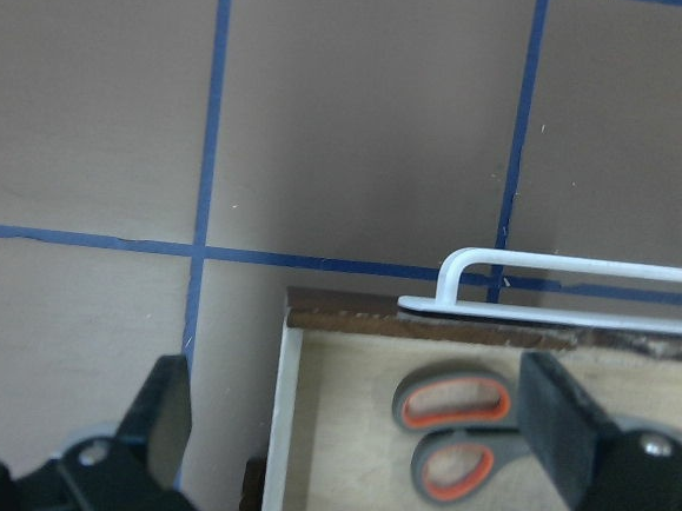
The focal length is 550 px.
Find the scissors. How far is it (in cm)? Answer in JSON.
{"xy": [461, 405], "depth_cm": 33.0}
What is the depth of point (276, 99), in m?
0.423
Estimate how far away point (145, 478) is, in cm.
8.6
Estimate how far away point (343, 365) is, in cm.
32.6
